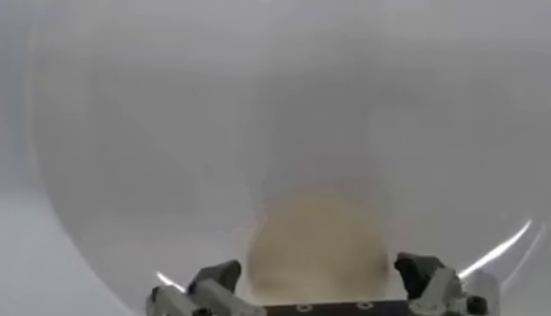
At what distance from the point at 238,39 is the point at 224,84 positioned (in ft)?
0.091

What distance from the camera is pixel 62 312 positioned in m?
0.251

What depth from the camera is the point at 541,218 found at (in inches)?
9.98

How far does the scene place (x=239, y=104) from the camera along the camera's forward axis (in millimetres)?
253

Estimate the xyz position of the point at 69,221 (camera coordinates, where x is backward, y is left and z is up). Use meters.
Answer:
(-0.249, 0.120, -0.037)

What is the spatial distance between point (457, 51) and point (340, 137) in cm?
8.9

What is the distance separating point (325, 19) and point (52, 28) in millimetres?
155

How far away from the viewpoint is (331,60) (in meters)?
0.254

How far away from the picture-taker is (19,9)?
257mm

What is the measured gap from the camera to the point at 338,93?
254 mm

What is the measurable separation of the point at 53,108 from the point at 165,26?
79mm

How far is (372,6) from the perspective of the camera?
253 mm

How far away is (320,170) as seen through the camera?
25.3cm

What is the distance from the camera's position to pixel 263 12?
0.253m

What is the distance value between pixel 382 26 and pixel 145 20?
0.141 meters

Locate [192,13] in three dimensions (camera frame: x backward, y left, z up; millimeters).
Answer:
(-251, 49, 85)

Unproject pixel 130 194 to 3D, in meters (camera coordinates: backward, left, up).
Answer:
(-0.248, 0.085, -0.022)

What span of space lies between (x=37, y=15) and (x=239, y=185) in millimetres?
157
